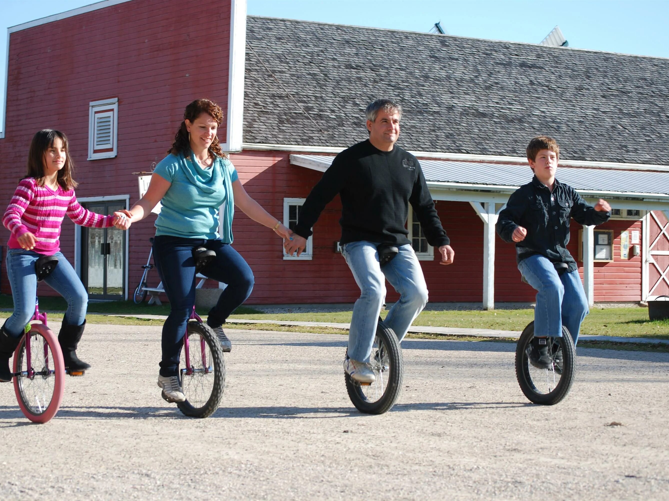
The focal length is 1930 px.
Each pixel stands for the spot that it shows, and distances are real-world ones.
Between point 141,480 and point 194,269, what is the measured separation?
11.4 ft

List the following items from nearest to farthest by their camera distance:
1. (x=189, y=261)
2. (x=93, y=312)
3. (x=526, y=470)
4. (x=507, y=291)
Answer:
1. (x=526, y=470)
2. (x=189, y=261)
3. (x=93, y=312)
4. (x=507, y=291)

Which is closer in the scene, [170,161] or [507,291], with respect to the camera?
[170,161]

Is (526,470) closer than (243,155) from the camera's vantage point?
Yes

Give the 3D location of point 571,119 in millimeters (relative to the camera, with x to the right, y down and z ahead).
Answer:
(6395, -3552, 51972)

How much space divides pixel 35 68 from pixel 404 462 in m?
42.6

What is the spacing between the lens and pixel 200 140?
1196 cm

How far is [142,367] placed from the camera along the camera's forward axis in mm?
17586

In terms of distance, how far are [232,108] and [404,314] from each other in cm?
2969

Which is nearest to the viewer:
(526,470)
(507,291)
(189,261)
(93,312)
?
(526,470)

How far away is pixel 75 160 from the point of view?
48248mm

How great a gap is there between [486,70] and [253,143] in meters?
13.5

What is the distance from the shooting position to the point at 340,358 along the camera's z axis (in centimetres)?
1950

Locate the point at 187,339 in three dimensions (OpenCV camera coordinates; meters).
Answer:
(-0.91, 0.55, 11.83)

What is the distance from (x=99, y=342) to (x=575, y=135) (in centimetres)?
2939

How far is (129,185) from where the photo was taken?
45.3 m

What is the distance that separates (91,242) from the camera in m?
47.9

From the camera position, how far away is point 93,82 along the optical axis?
47.6 metres

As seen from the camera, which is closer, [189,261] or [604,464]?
[604,464]

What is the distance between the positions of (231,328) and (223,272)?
1735cm

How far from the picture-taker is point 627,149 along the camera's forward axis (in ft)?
168

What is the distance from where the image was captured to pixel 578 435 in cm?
1033

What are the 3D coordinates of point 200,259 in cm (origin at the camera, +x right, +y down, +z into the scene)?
(-81, 5, 1157)
